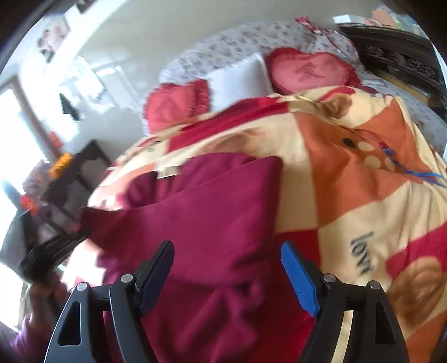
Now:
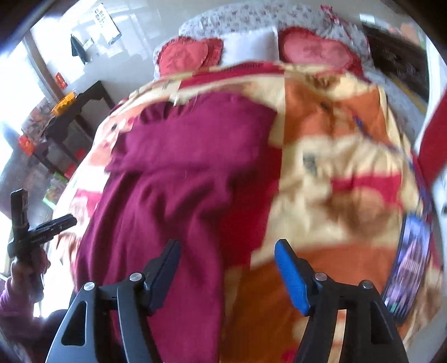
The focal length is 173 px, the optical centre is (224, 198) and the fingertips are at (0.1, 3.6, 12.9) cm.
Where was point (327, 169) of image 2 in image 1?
[382, 251]
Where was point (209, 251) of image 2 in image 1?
out of view
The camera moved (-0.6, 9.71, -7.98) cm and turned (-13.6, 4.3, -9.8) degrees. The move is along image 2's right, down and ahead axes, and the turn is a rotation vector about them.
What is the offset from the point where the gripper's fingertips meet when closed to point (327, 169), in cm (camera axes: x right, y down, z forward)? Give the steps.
Match in image 1: (382, 251)
Lens distortion: too large to triangulate
Depth ≈ 22.6 cm
Right of the camera ≈ 15.7 cm
Down from the camera ≈ -4.5 cm
Offset = (right, down, depth) - fingertips = (15.7, -4.5, 22.6) - (0.1, 3.6, 12.9) = (15.6, -8.1, 9.7) cm
Would closing now pinch that exact spot? no
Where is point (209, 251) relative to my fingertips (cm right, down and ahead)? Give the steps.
Match in image 1: out of view, so can't triangulate
Depth ≈ 19.8 cm
Right of the camera ≈ -1.9 cm
Down from the camera ≈ 6.3 cm
Offset = (right, down, depth) - fingertips = (-1.9, 6.3, 19.8) - (0.1, 3.6, 12.9) = (-2.0, 2.7, 6.9) cm
Would closing now pinch that exact spot? no
